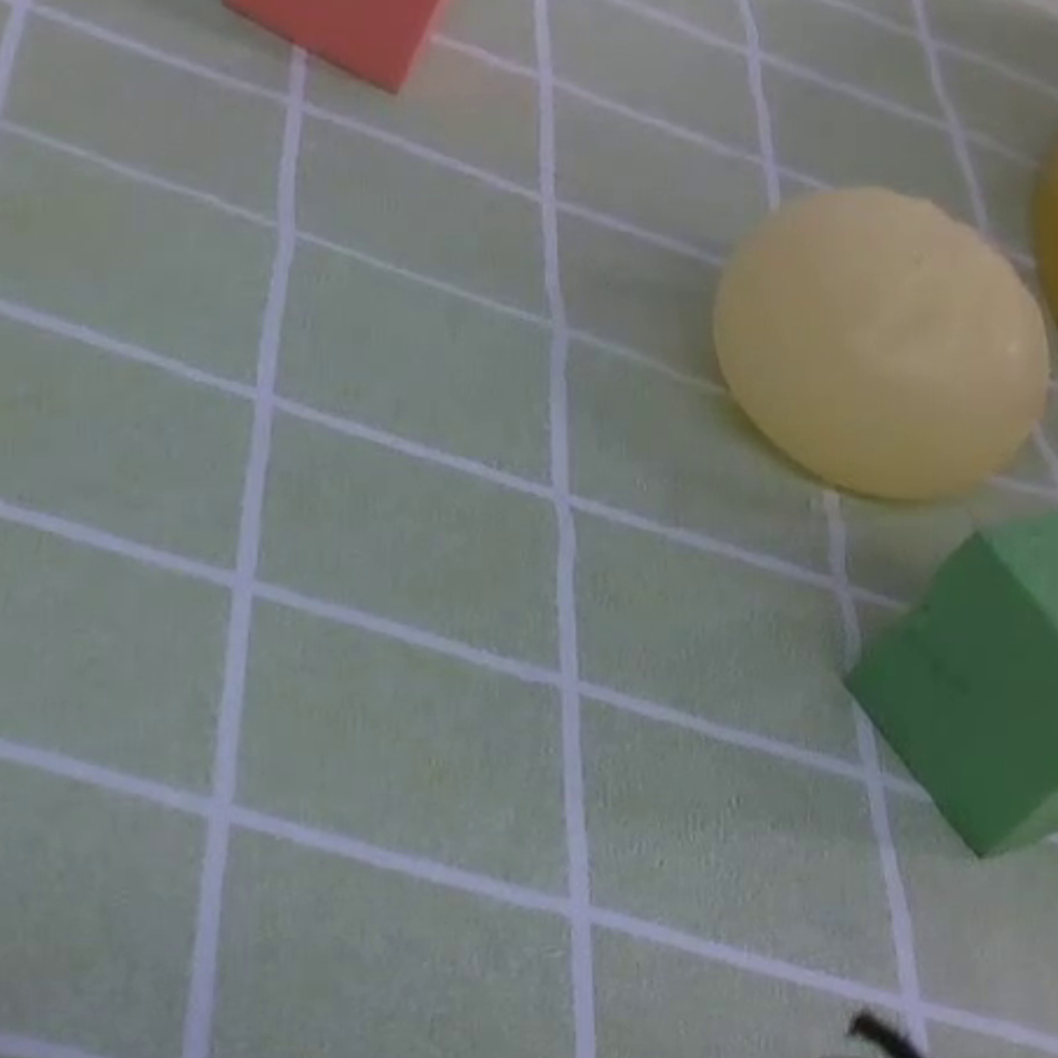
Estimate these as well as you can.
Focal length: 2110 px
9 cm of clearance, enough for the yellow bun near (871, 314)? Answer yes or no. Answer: yes
